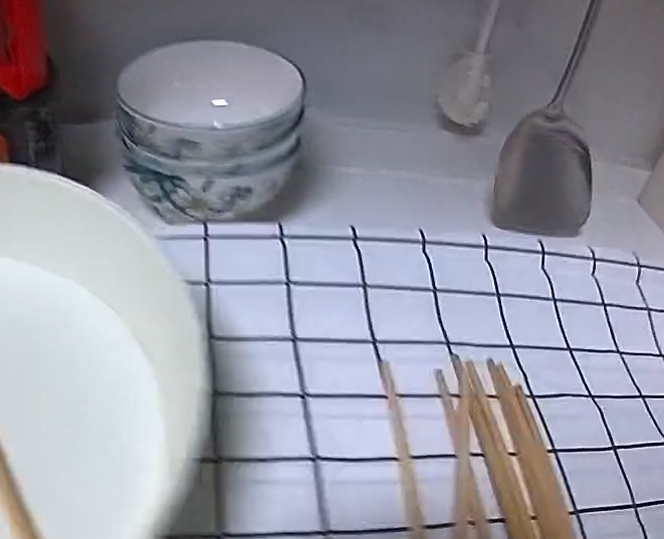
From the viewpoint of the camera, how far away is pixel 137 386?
0.879ft

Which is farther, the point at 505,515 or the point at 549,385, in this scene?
the point at 549,385

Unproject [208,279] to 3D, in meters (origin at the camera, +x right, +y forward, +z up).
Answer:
(-0.072, 0.360, -0.005)

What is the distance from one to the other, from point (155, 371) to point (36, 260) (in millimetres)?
103

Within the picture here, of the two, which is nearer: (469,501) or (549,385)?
(469,501)

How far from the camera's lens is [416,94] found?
1.616 ft

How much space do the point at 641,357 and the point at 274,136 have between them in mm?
296

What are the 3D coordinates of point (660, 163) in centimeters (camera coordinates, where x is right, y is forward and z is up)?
(34.5, 58.1, 12.7)

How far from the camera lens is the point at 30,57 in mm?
299

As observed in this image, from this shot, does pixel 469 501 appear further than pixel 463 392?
No

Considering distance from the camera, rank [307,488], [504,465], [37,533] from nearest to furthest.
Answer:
[37,533], [307,488], [504,465]

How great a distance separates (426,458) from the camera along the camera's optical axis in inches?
11.90

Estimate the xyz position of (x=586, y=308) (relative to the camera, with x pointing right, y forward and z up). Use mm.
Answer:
(185, 422, -21)

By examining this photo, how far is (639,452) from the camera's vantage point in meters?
0.340

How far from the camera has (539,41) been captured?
47.5 centimetres

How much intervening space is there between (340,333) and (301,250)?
0.203 feet

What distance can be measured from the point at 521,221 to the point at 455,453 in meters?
0.222

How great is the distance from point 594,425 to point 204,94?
0.318 meters

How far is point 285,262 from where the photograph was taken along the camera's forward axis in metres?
0.377

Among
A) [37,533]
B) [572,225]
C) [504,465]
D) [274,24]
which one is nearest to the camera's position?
[37,533]

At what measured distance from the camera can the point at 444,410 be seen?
0.329m

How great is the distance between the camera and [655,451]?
34.3 centimetres

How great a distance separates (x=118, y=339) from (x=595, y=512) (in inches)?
10.60
